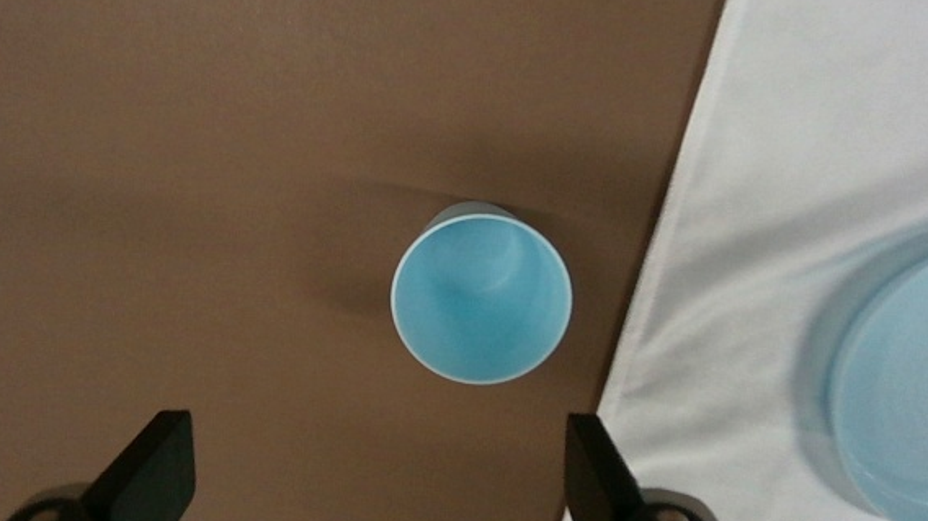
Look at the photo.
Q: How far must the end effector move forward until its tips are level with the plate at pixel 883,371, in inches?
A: About 7.4in along the axis.
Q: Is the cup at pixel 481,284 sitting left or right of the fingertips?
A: Right.
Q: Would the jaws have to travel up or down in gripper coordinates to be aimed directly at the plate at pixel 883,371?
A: It's down.
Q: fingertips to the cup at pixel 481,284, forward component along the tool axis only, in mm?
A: 193mm along the approach axis.
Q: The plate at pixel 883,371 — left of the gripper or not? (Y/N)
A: N
